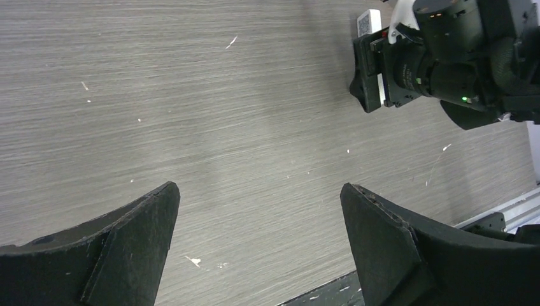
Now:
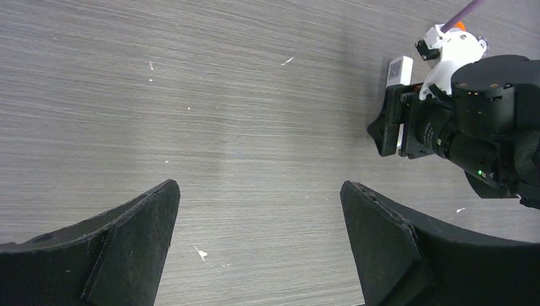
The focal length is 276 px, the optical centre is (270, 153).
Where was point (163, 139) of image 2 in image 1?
[121, 159]
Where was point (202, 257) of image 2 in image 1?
[196, 264]
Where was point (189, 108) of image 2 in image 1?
[139, 120]
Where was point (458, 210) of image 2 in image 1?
[445, 148]
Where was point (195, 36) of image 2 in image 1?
[124, 41]
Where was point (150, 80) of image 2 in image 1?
[89, 101]
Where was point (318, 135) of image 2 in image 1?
[284, 111]
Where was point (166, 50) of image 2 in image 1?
[96, 64]
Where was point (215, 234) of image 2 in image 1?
[203, 238]
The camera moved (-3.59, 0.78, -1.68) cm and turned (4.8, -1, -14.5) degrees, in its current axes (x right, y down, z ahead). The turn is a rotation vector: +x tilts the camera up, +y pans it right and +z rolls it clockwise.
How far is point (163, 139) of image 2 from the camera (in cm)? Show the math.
Match in image 1: (121, 159)
Lens distortion: small
Without the rotation = (121, 159) rotated by (-4.8, 1, 14.5) degrees = (127, 145)
Disparity in x = 127 - 163 = -36 px
Pixels from centre = 127 - 270 = -143 px
Depth = (focal length * move right - pixels from centre * move ahead) / disparity = (276 * (-3.59) - (-143) * (-1.68)) / (-36) = (-990.84 - 240.24) / (-36) = -1231.08 / (-36) = 34.2 cm
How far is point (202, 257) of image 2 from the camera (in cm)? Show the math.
Match in image 1: (196, 264)
Lens distortion: small
Without the rotation = (196, 264) rotated by (-4.8, 1, 14.5) degrees = (170, 268)
Disparity in x = 170 - 202 = -32 px
Pixels from centre = 170 - 270 = -100 px
Depth = (focal length * move right - pixels from centre * move ahead) / disparity = (276 * (-3.59) - (-100) * (-1.68)) / (-32) = (-990.84 - 168) / (-32) = -1158.84 / (-32) = 36.2 cm
